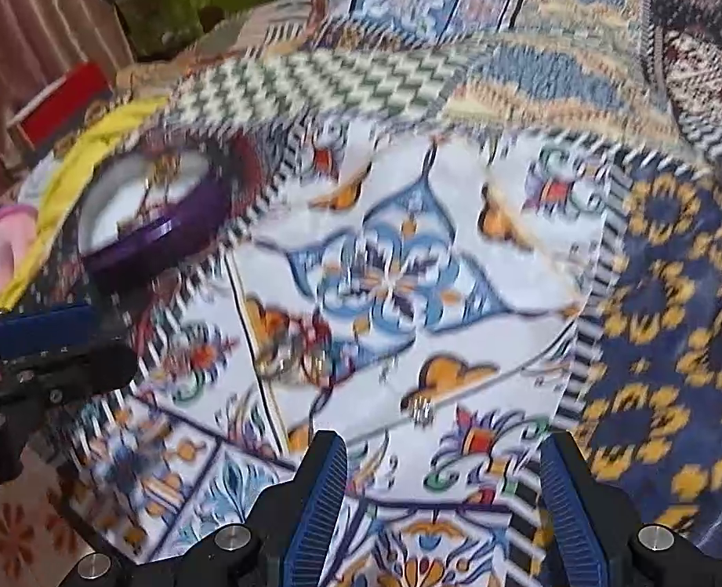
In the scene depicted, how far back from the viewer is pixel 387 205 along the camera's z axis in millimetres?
255

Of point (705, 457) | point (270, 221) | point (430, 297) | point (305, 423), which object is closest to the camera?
point (705, 457)

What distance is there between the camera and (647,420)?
0.12m

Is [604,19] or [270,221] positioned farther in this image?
[604,19]

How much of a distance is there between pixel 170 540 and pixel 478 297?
6.85 inches

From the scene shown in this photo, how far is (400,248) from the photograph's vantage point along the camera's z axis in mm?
249

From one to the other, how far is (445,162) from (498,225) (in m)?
0.05

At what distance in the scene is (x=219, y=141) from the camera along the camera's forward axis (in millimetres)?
357

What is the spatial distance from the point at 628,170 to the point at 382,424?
0.18 m

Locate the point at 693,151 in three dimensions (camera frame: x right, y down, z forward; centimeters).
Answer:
(23.2, -10.8, 27.7)

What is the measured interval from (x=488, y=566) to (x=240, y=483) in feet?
0.34

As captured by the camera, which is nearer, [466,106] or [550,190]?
[550,190]

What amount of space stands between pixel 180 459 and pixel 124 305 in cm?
11.2

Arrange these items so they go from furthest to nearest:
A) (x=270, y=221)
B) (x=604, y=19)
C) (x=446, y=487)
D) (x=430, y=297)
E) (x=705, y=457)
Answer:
1. (x=604, y=19)
2. (x=270, y=221)
3. (x=430, y=297)
4. (x=446, y=487)
5. (x=705, y=457)

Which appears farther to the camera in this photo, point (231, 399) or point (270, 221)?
point (270, 221)

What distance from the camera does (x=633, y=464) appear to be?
4.49 inches

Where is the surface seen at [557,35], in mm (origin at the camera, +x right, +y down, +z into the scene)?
(209, -298, 461)

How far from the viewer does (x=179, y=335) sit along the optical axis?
24.0 cm

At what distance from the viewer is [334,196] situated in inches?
10.87

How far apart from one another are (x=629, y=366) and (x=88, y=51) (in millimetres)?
1994

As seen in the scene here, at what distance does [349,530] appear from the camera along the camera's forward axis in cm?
16.4

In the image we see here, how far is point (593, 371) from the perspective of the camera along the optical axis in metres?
0.17

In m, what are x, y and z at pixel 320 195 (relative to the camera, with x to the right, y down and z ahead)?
(-0.025, -0.058, 0.282)
